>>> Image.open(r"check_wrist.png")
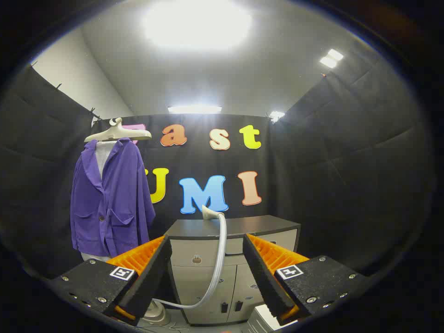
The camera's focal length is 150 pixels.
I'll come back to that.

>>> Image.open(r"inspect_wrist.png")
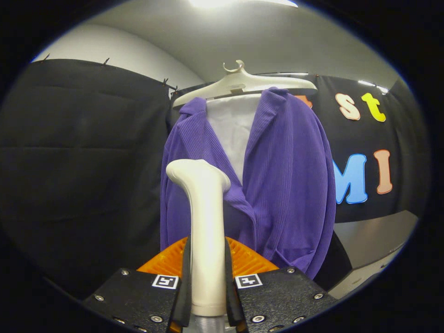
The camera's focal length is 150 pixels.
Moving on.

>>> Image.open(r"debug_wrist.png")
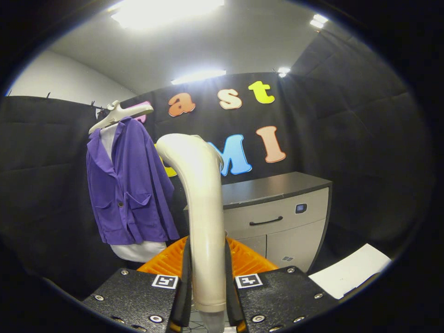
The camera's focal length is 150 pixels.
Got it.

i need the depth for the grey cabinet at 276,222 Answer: 0.45 meters
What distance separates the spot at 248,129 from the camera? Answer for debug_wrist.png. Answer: 1.05 meters
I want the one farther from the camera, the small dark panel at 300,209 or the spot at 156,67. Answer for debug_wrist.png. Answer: The spot at 156,67
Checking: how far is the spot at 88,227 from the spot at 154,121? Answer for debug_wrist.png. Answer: 1.14 meters
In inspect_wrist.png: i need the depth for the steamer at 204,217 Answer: 0.12 meters
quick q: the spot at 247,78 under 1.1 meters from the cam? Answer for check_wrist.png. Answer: No
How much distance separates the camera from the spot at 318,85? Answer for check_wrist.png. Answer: 0.69 meters
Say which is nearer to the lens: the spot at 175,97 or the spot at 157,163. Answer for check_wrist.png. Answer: The spot at 157,163
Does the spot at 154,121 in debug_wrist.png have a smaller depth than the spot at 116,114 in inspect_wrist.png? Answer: No
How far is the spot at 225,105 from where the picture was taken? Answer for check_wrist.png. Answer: 3.23 meters
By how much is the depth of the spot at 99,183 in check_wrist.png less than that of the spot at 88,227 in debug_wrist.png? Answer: 0.25 meters
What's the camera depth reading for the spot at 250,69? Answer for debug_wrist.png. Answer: 2.67 meters
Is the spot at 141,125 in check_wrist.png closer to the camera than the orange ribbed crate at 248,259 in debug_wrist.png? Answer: No
